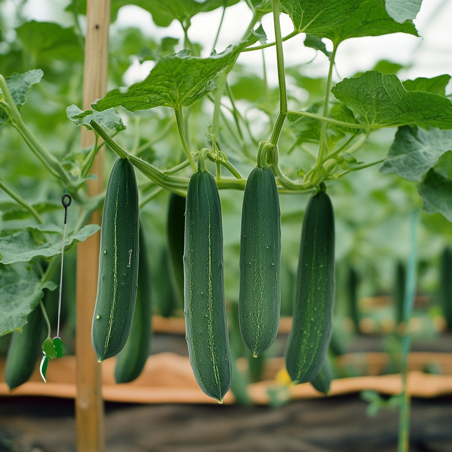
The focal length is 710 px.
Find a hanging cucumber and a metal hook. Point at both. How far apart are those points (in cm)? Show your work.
Hanging cucumber: at (205, 286), depth ~ 56.9 cm
Metal hook: at (66, 205), depth ~ 66.3 cm
Offset in the image plane ~ 15.0 cm
Depth offset = 66.3 - 56.9 = 9.4 cm
Distance = sqrt(offset in the image plane**2 + depth offset**2) = sqrt(15.0**2 + 9.4**2) = 17.7 cm
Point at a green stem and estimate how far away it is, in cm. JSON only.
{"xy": [325, 110], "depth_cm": 65.9}
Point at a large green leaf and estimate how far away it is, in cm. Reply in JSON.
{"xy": [172, 81], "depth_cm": 55.3}
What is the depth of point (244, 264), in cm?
58.2
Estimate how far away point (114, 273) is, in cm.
57.9
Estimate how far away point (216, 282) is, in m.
0.571
